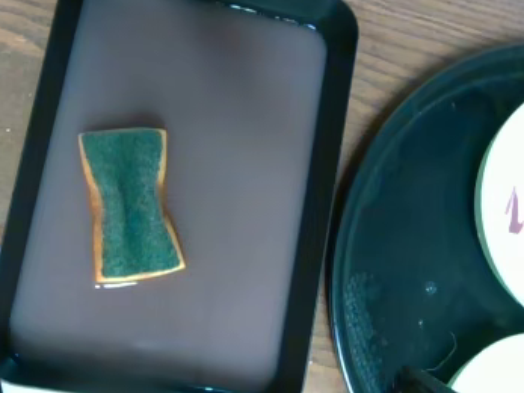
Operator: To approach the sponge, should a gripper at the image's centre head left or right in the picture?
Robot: Left
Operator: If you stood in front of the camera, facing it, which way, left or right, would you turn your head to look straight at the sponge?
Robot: Right
